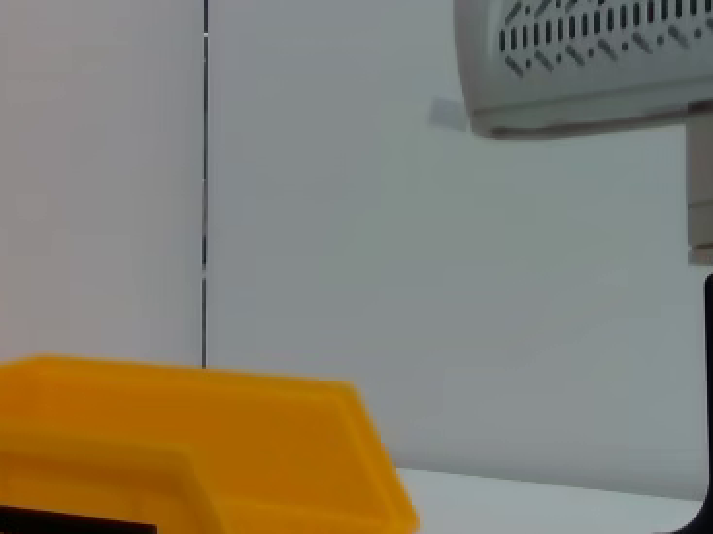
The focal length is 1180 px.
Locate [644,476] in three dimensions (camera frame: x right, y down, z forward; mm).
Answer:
(202, 147, 838)

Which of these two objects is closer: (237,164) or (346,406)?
(346,406)

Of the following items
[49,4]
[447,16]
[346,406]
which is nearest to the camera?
[346,406]

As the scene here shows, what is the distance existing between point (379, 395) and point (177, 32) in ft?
1.019

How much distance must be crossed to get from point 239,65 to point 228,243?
0.453ft

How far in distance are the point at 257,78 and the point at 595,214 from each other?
275 millimetres

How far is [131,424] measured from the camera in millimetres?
587

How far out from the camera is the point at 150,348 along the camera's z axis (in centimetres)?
86.7

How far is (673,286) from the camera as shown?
0.820 metres

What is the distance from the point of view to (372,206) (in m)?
0.879

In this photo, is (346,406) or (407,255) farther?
(407,255)

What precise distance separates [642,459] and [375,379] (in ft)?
0.656

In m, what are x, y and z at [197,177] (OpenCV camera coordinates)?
(-0.123, -0.069, 0.912)

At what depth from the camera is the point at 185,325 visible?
90.9 cm

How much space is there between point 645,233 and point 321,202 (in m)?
0.239

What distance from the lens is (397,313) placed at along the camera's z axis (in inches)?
34.67

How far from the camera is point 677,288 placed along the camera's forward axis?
0.819 m

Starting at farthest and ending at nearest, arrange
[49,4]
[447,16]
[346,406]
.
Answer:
[447,16]
[49,4]
[346,406]

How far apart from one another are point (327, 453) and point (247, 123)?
416mm

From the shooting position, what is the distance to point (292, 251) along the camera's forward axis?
2.958 ft

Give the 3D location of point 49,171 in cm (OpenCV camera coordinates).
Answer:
(-19.3, -6.0, 74.7)

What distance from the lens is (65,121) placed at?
29.86 inches
